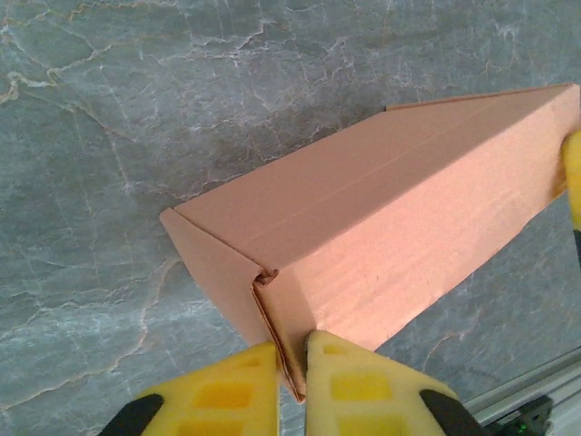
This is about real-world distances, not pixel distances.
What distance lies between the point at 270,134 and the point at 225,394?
0.465 feet

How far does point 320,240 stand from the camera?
86mm

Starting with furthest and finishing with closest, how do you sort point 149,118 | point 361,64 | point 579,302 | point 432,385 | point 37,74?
point 579,302 → point 361,64 → point 149,118 → point 37,74 → point 432,385

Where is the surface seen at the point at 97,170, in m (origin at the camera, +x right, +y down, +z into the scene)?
(-0.079, -0.020, 0.148)

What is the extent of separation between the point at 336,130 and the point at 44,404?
19.6 centimetres

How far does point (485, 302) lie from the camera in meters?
0.33

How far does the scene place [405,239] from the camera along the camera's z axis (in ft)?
0.33

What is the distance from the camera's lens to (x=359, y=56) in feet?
0.67

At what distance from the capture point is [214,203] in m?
0.14

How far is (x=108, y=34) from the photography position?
14.0 centimetres

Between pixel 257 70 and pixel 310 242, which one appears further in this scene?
pixel 257 70

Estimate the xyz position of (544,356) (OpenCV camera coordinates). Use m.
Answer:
(0.318, 0.169, 0.435)

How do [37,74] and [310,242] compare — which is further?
[37,74]

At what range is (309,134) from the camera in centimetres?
19.7

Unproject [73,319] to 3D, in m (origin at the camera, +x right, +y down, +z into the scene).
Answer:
(-0.093, 0.044, 0.155)

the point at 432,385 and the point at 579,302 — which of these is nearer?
the point at 432,385

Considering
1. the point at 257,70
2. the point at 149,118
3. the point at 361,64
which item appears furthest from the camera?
the point at 361,64

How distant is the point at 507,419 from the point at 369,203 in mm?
432

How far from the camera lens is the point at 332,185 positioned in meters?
0.12

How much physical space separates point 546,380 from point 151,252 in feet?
1.68

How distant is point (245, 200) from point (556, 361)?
1.715ft

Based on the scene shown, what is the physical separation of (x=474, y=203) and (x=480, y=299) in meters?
0.26

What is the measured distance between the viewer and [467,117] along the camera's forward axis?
0.14 meters
